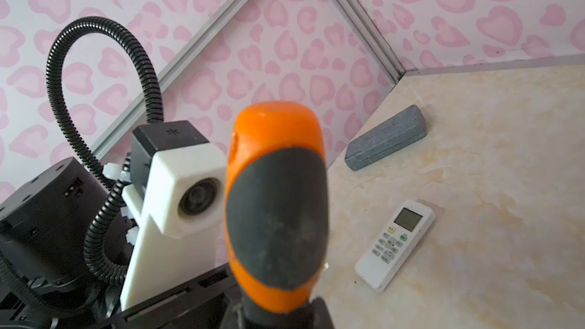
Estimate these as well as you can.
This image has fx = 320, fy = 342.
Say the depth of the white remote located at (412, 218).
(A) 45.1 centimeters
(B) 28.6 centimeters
(A)

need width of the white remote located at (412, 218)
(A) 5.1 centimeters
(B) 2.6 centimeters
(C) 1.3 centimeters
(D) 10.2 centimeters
(A)

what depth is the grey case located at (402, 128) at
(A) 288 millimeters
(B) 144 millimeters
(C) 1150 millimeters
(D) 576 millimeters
(D)

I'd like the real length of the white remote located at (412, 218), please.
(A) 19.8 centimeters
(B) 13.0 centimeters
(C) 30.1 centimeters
(B)

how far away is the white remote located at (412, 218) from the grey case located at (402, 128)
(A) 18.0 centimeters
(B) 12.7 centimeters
(A)

